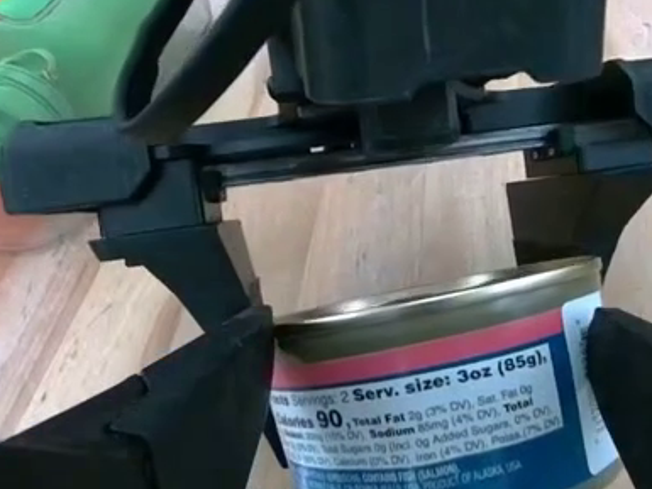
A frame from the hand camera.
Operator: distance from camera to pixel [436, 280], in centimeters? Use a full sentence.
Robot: Pixel [436, 280] appears at a camera distance of 19.7 cm.
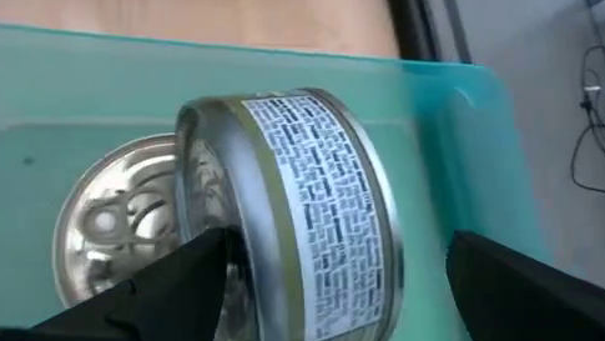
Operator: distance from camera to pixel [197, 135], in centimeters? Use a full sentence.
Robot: Pixel [197, 135] appears at a camera distance of 11.0 cm.
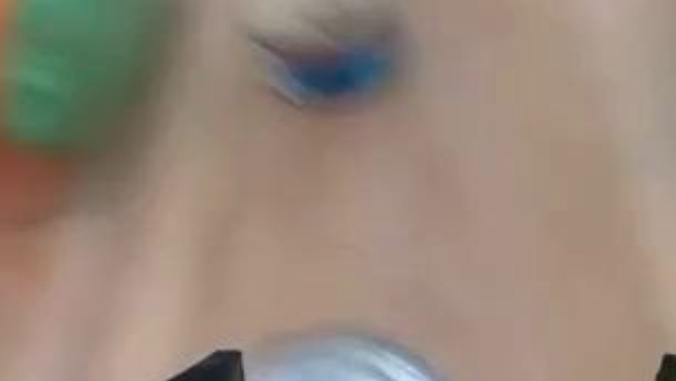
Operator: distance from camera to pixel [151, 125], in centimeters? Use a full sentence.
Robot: Pixel [151, 125] appears at a camera distance of 40.6 cm.
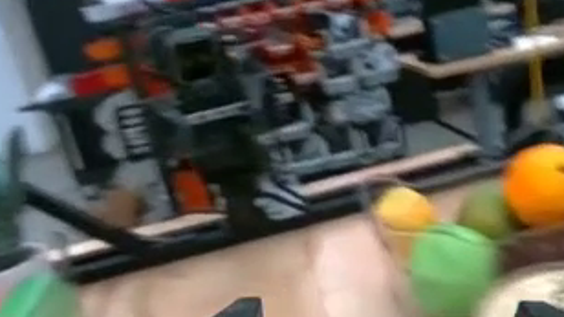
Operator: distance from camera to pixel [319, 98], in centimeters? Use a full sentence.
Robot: Pixel [319, 98] appears at a camera distance of 247.7 cm.
